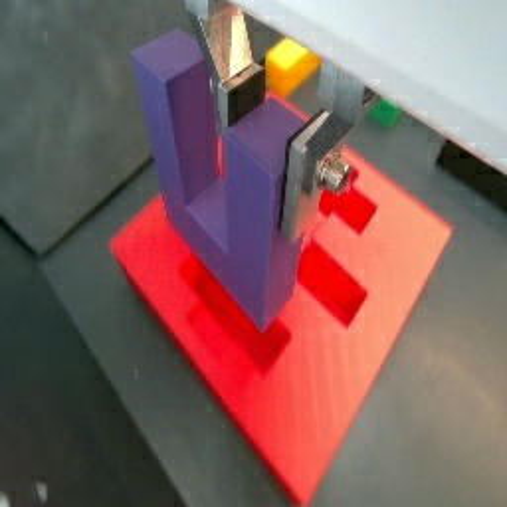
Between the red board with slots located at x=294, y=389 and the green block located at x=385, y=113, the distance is 323 mm.
